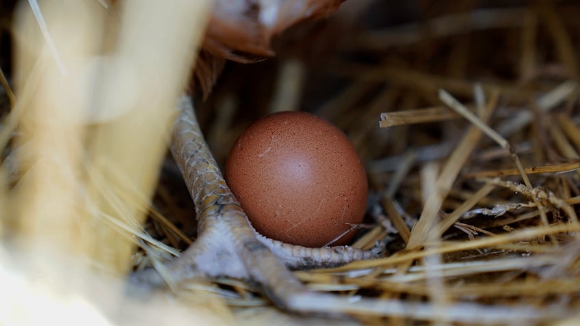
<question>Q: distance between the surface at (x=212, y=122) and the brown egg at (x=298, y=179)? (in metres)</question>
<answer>Around 0.103m</answer>
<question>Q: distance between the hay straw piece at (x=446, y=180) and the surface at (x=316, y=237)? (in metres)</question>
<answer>Around 0.057m</answer>
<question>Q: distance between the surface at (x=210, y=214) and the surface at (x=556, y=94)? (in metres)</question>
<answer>Around 0.162m</answer>
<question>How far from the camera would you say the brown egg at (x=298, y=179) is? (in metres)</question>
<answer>Around 0.237m</answer>
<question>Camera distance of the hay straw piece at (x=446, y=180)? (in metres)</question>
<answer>Around 0.271m</answer>
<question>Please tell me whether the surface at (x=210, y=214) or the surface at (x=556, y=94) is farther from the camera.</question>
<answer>The surface at (x=556, y=94)</answer>
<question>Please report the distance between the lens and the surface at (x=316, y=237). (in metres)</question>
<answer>Around 0.242m</answer>
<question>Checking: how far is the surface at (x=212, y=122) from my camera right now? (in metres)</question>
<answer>Around 0.330m</answer>
